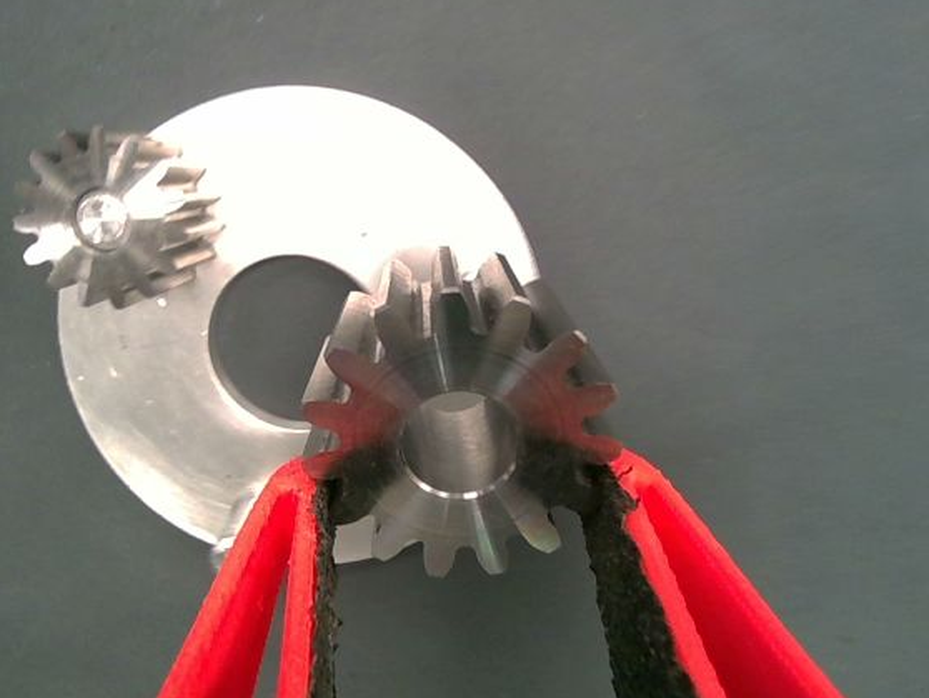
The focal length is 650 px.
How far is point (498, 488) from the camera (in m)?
0.085
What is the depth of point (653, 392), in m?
0.182
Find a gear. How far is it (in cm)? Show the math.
Location: (117, 214)
Endpoints: (97, 303), (139, 135)
Size in pixels = sqrt((139 - 97)**2 + (303 - 135)**2) = 173 px
Real size ~ 4.2 cm
Depth = focal length * real size / size in pixels = 650 * 4.2 / 173 = 15.8 cm
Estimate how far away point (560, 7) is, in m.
0.165
